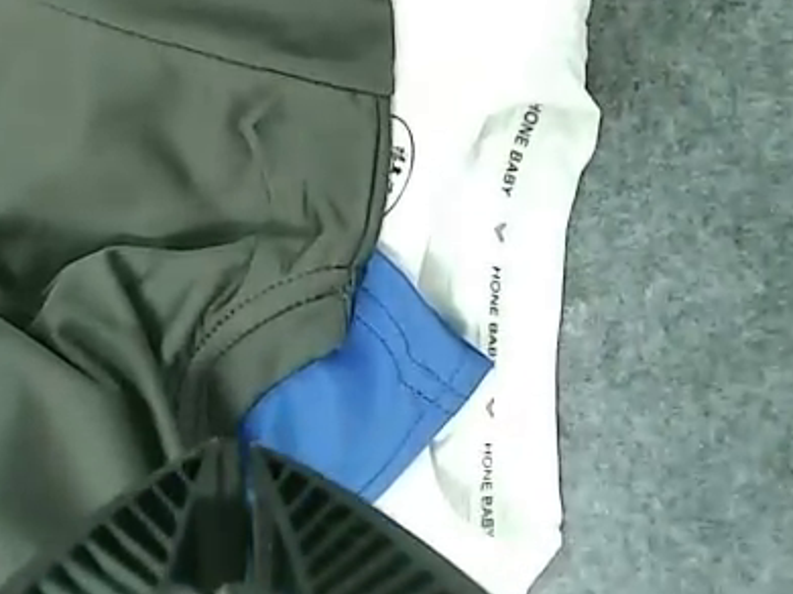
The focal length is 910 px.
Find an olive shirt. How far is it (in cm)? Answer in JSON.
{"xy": [55, 190], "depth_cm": 25.4}
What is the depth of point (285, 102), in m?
0.249
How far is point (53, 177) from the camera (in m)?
0.253
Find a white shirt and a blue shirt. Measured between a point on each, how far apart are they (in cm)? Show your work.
White shirt: pixel (495, 129), depth ≈ 25.0 cm
Blue shirt: pixel (358, 403), depth ≈ 25.1 cm
Gap in the image plane ≈ 8.3 cm
Depth gap = 25.1 - 25.0 = 0.1 cm
Straight-line distance = sqrt(gap in the image plane^2 + depth gap^2) = sqrt(8.3^2 + 0.1^2) = 8.3 cm
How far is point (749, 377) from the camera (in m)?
0.250
